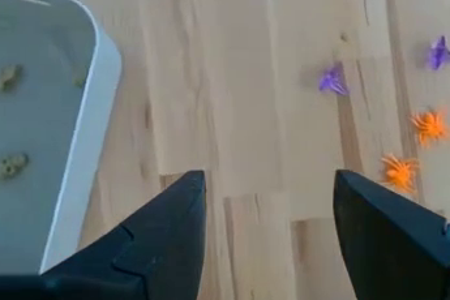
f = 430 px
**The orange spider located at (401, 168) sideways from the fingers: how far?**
Maybe 10.9 cm right.

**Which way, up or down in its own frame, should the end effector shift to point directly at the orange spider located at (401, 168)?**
Move the gripper down.

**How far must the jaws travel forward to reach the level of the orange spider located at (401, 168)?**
That'd be 18.1 cm.

